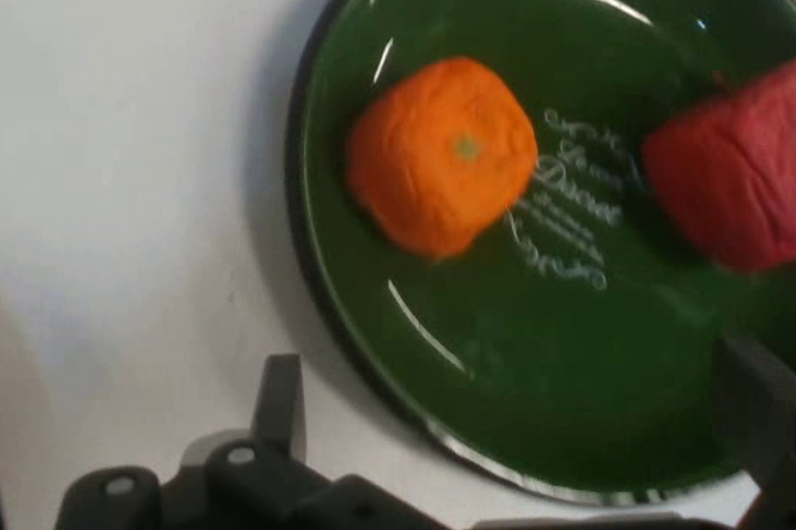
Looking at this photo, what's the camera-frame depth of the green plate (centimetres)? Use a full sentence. The camera's distance to the green plate comes out to 33.4 cm.
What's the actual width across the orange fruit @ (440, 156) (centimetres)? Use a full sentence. The orange fruit @ (440, 156) has a width of 6.4 cm.
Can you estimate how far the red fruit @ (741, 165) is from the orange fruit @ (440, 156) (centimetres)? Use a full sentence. The actual distance between the orange fruit @ (440, 156) and the red fruit @ (741, 165) is close to 10.3 cm.
